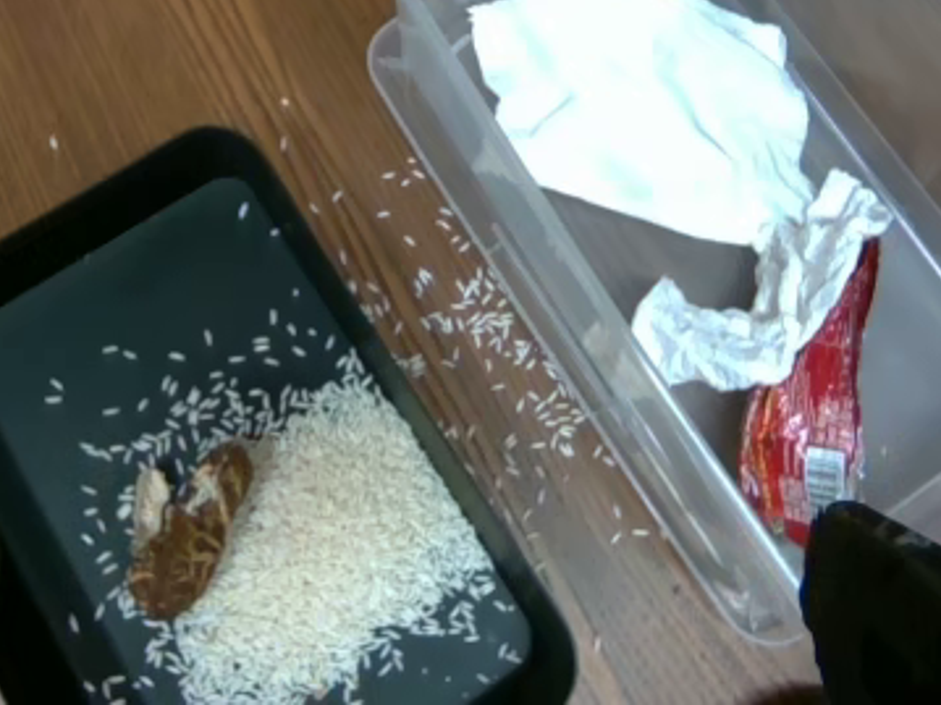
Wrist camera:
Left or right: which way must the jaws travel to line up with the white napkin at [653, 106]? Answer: right
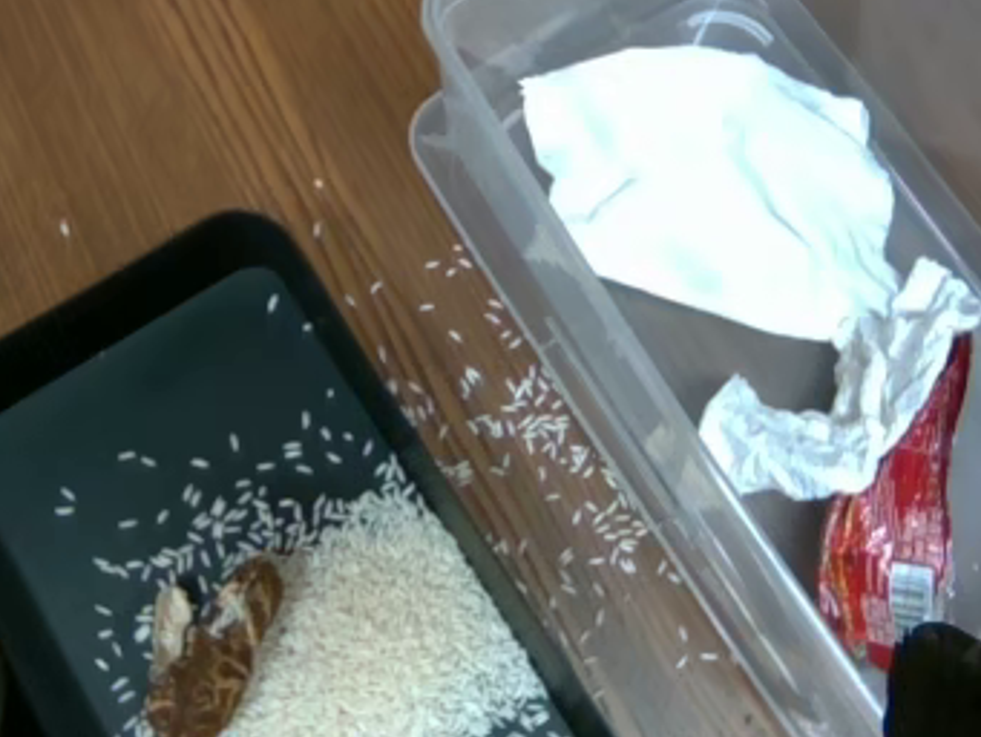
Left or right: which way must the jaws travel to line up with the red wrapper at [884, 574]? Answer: right
